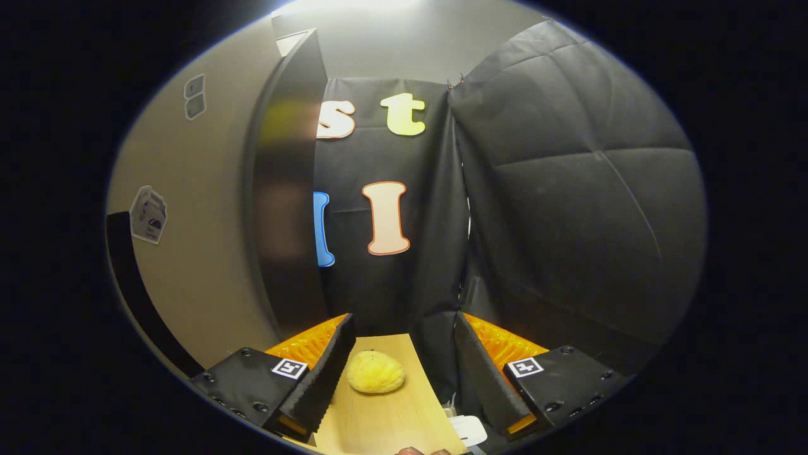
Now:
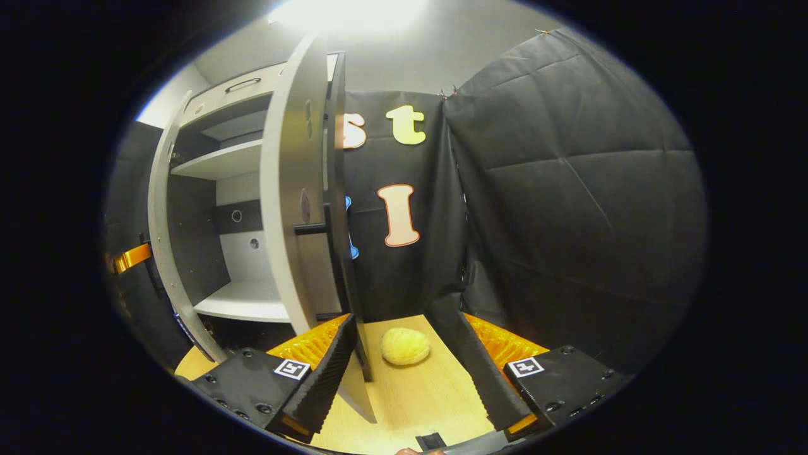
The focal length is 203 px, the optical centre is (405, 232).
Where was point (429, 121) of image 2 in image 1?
[431, 111]
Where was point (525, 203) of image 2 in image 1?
[543, 212]
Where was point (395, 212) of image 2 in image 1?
[382, 213]
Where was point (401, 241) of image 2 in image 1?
[388, 248]
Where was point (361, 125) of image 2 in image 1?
[350, 113]
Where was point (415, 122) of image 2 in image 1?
[414, 111]
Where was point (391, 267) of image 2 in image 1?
[374, 278]
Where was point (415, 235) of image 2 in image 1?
[405, 242]
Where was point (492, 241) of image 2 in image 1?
[496, 257]
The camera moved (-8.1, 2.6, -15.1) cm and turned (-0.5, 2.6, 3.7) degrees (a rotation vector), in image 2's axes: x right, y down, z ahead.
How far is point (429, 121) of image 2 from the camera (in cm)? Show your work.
Same point in image 1: (431, 111)
Lens distortion: too large to triangulate
Depth by eye ≈ 88.3 cm
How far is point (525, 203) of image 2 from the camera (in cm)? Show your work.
Same point in image 1: (543, 212)
Lens distortion: too large to triangulate
Depth by eye ≈ 55.7 cm
